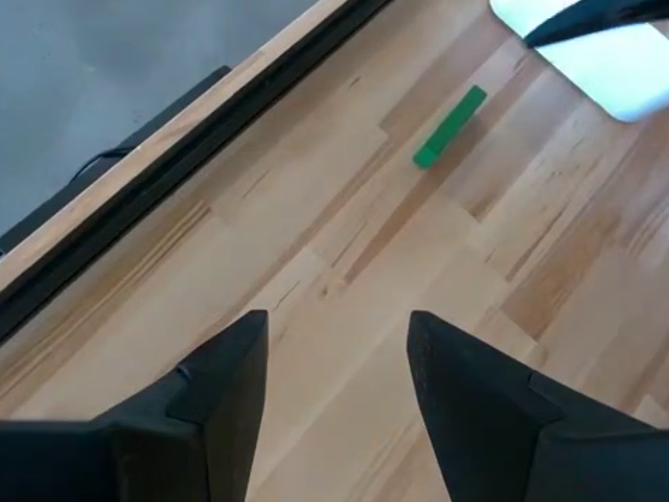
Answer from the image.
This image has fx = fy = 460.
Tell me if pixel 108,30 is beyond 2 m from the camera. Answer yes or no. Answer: No.
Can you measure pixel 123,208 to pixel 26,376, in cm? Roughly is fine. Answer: 13 cm.
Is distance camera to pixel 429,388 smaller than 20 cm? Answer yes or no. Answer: Yes.
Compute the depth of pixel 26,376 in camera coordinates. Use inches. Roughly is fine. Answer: 11 in.
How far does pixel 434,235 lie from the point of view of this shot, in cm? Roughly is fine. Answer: 36 cm.
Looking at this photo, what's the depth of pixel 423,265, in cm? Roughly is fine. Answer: 35 cm.
